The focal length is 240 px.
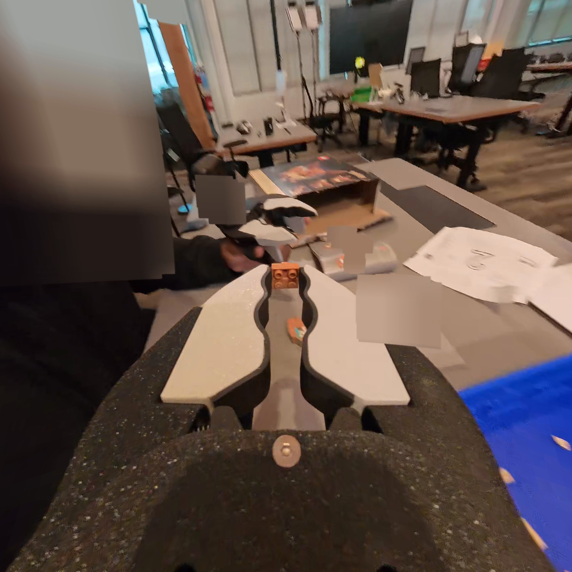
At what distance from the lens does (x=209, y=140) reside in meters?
2.674

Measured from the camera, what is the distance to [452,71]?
424.6 centimetres

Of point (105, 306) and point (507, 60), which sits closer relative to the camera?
point (105, 306)

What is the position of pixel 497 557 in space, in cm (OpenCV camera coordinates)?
(3.3, 4.3, 3.8)

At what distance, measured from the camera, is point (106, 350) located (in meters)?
0.303

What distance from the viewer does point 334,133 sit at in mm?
4746

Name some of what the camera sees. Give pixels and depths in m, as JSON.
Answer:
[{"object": "small orange-brown studded plastic brick", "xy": [285, 276], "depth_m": 0.140}]

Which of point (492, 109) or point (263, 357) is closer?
point (263, 357)

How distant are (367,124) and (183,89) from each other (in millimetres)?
2688

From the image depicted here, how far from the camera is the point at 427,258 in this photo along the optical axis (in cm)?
43.6

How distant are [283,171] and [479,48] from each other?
3247mm

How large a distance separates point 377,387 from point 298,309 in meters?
0.326

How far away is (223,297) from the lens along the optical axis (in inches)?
3.96

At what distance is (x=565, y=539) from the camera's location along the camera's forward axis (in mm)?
181

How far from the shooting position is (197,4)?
464.0 centimetres

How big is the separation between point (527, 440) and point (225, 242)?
0.428 meters

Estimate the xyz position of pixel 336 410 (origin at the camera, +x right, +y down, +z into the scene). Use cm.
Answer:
(1.5, 3.6, 6.9)

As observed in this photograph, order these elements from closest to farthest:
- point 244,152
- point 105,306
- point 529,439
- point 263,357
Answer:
point 263,357 < point 529,439 < point 105,306 < point 244,152
